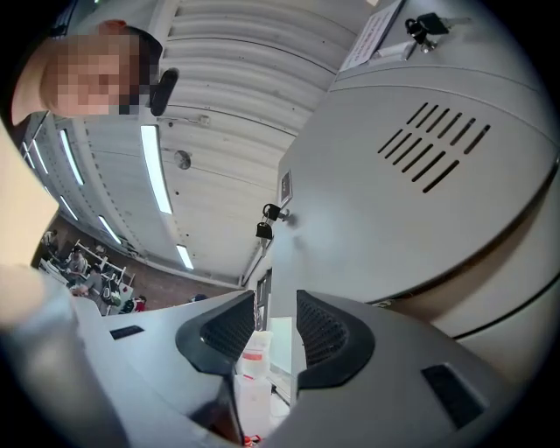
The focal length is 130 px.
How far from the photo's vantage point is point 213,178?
1.57 metres

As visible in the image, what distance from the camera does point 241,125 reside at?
112.0 centimetres

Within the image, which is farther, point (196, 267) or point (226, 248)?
point (196, 267)

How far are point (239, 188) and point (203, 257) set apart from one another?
2.45m

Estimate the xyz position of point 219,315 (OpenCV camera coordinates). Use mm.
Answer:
(-33, 51, 62)

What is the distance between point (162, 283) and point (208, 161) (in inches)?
165.43

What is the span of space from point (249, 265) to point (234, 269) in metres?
0.64

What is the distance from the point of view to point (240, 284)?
12.529 ft

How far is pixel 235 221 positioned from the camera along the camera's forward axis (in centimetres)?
214.7

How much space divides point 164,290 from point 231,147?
450.1cm

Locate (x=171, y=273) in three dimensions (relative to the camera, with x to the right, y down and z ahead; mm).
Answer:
(-3440, 1558, 3432)

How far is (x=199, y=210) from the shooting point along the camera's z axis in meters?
1.98

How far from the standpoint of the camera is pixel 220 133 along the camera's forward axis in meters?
1.17

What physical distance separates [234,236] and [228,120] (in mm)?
1893

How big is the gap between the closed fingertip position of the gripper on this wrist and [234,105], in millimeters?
1528

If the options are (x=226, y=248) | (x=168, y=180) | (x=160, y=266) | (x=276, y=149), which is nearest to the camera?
(x=276, y=149)

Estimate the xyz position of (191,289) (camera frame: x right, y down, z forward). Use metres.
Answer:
(-2.638, 1.950, 3.367)

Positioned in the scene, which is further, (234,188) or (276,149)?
(234,188)

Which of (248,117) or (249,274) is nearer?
(248,117)

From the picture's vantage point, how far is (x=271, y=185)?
1.64 meters

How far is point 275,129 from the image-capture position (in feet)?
3.77

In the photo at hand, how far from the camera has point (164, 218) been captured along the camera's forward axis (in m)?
2.09

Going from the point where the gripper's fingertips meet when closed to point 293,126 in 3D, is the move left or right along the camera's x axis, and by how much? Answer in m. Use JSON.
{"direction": "right", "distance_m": 0.159}

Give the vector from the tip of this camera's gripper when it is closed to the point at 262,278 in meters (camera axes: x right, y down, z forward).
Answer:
(-0.392, 1.358, 3.215)

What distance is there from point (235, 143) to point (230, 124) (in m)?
0.20

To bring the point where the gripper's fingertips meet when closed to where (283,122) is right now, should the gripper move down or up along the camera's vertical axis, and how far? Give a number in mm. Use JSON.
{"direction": "up", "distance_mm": 1058}

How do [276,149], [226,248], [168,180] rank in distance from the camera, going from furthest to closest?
[226,248]
[168,180]
[276,149]
